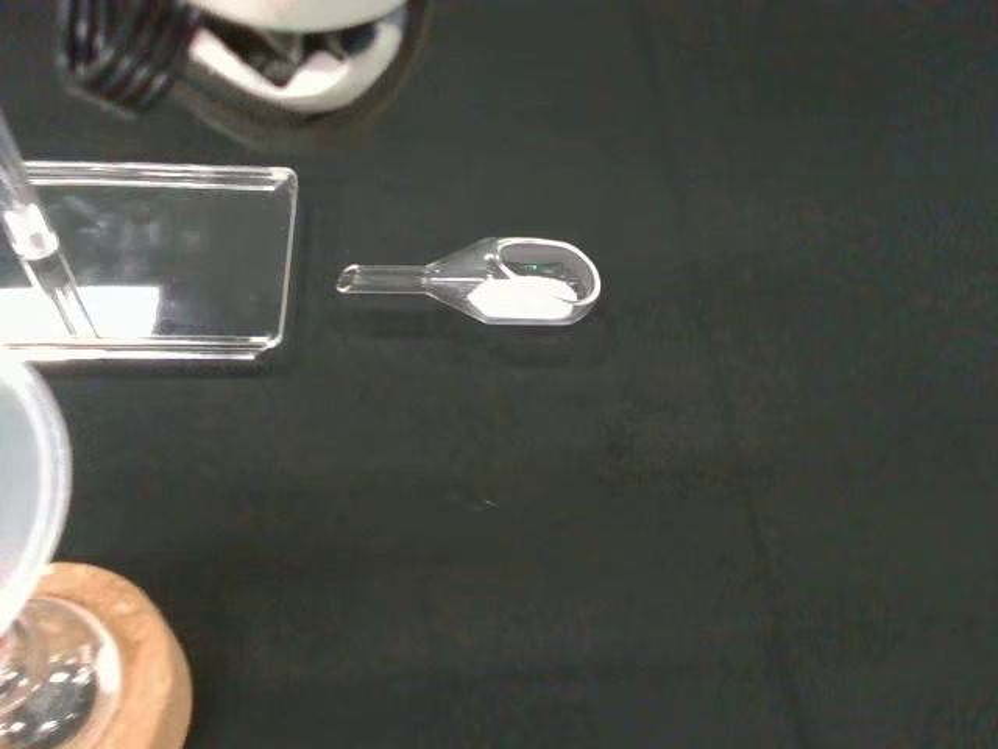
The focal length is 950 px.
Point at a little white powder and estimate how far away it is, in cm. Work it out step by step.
Location: (524, 297)
Opposite edges: (468, 298), (577, 298)
Size in the image = 577 - 468 = 109 px
Real size: about 4.6 cm
Depth = focal length * real size / size in the image = 950 * 4.6 / 109 = 40.1 cm
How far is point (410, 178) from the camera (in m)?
0.43
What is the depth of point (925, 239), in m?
0.44
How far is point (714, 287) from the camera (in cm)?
41.2
